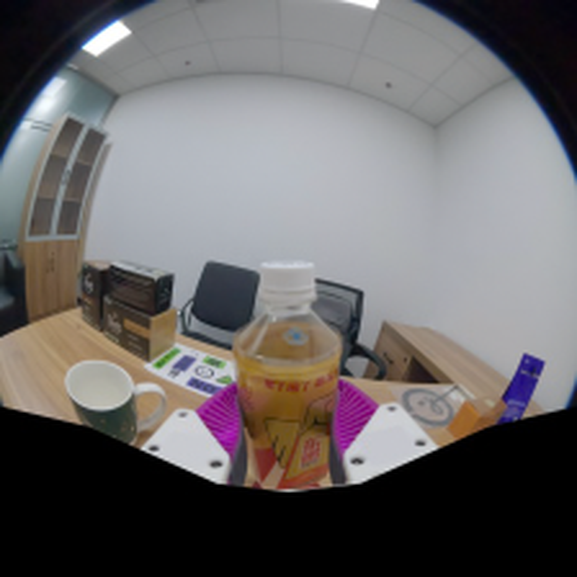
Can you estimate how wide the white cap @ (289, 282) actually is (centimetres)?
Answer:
2.5
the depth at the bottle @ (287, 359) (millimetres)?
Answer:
91
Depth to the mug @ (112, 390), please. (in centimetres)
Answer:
18.7
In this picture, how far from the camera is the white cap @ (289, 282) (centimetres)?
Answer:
10.0
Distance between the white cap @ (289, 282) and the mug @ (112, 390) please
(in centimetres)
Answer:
27.2
